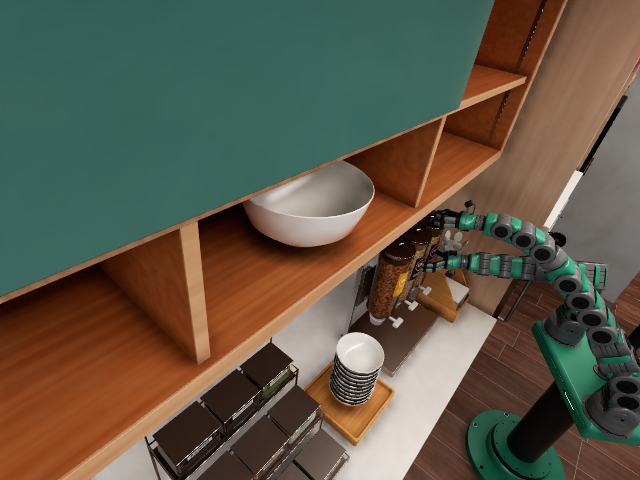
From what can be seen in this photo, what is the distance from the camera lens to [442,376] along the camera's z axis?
147.0 cm

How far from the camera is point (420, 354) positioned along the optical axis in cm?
154.5

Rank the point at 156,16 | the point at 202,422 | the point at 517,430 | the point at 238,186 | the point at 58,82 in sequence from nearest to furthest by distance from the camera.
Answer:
the point at 58,82 → the point at 156,16 → the point at 238,186 → the point at 202,422 → the point at 517,430

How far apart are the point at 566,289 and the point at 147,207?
1392mm

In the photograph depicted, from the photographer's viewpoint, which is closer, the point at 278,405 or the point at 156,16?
the point at 156,16

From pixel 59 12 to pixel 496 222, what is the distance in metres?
1.325

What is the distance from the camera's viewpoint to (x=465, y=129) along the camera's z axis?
57.25 inches

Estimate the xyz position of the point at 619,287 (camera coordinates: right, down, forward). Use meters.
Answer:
(2.584, 0.410, 3.186)

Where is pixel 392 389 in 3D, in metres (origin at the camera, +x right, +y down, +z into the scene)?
(0.266, 0.548, 1.353)

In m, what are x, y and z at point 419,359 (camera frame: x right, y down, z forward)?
(0.411, 0.493, 1.524)

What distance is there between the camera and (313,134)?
456 millimetres

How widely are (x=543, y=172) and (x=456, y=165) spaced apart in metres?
0.417

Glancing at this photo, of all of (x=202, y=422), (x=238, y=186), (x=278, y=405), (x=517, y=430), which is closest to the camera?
(x=238, y=186)

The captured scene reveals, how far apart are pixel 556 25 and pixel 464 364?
4.133 feet

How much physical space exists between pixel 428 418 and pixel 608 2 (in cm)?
144.6

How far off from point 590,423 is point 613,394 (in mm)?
171

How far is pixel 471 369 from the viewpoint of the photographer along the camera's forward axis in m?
2.637

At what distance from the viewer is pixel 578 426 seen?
1494 millimetres

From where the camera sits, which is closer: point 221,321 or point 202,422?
point 221,321

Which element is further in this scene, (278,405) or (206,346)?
(278,405)

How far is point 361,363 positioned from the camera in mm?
1206

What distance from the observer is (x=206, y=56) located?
300 mm

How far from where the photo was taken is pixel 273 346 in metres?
1.142
